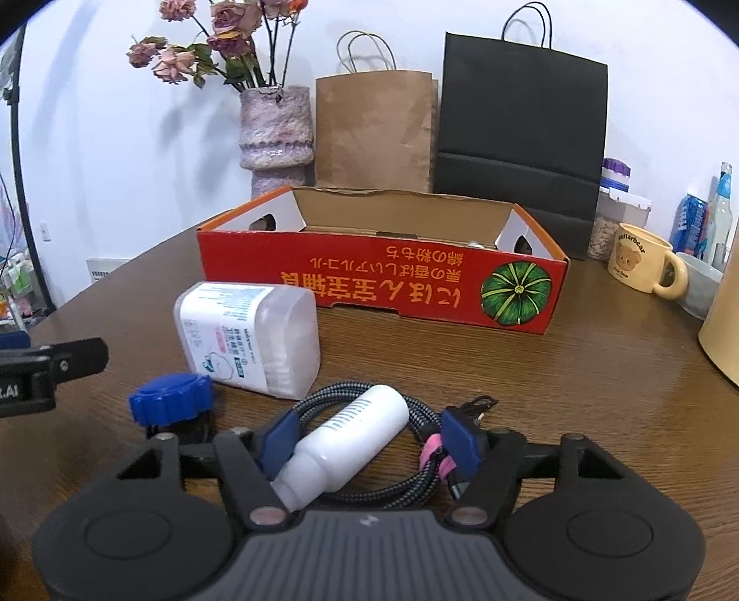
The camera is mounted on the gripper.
Measured from the camera, pixel (305, 167) is 58.2 cm away.
The camera is separated from pixel (418, 280) by 27.4 cm.
The front-to-back separation from pixel (211, 460) back to pixel (343, 202) is 39.5 cm.
The depth of pixel (114, 290) is 35.0 cm.
As far as I can tell, pixel (331, 283) is 29.1 cm from the camera.
Pixel (199, 300) has a depth from the camera of 18.7 cm.
In the real scene, pixel (418, 280) and pixel (343, 202) are separated by 26.1 cm, point to point.
